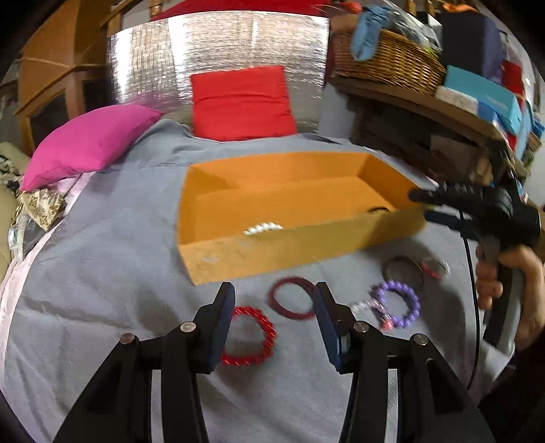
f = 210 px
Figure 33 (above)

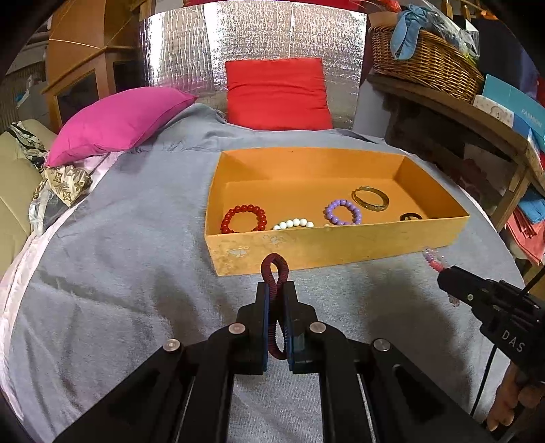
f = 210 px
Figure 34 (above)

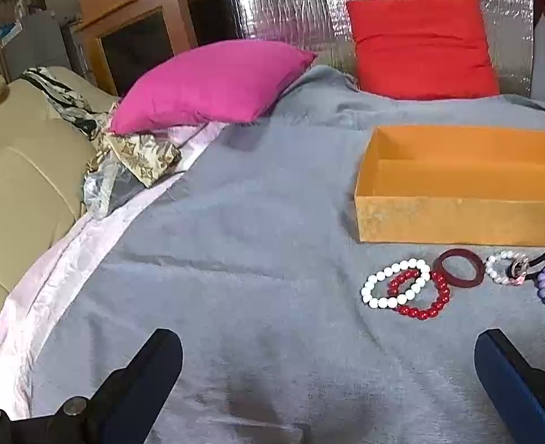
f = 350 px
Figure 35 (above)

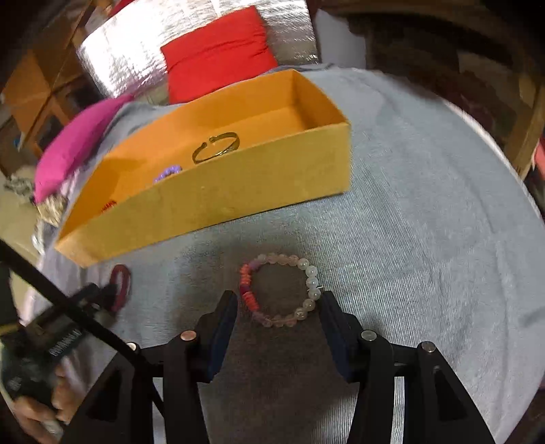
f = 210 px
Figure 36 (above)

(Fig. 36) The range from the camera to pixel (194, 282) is 0.15 meters.
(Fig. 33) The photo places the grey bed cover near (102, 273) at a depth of 0.22 meters.
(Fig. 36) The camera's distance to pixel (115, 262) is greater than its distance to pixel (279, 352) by 0.08 meters.
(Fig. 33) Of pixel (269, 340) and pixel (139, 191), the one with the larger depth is pixel (139, 191).
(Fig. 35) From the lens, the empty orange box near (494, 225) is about 0.31 meters away.
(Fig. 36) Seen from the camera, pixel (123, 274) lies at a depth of 0.18 meters.
